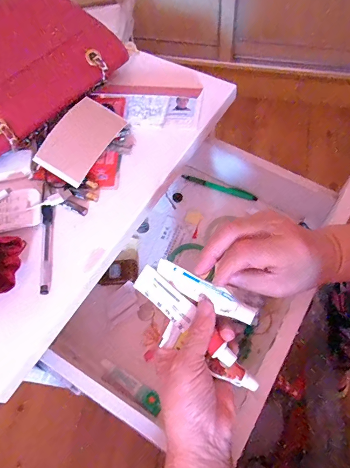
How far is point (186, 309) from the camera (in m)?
0.295
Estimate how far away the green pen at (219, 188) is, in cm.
59.4
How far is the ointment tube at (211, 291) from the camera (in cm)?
30.3
